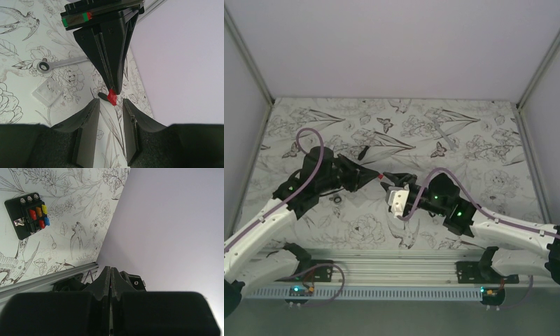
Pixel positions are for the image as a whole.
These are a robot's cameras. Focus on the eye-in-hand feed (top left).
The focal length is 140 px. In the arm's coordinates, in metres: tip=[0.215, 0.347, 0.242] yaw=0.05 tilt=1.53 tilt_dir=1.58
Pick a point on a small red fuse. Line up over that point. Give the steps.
Small red fuse: at (112, 97)
Going straight down, the gripper lands at: (107, 101)
Offset right in the image ≈ 0.004 m
Offset up in the image ≈ 0.007 m
Image right, in the arm's axes = (cos(yaw), sin(yaw)) = (cos(0.05), sin(0.05)) = (0.999, 0.050)
Image up, in the arm's axes = (-sin(yaw), cos(yaw)) = (-0.050, 0.999)
Move = offset right · image right + offset up · image up = 0.004 · (0.999, 0.050) + 0.007 · (-0.050, 0.999) = (0.004, 0.007) m
Target = tip + move = (0.215, 0.347) + (0.004, 0.007) = (0.219, 0.354) m
Distance to move = √(0.004² + 0.007²) = 0.008 m
Lined up before the move (within 0.02 m)? 0.008 < 0.02, so yes
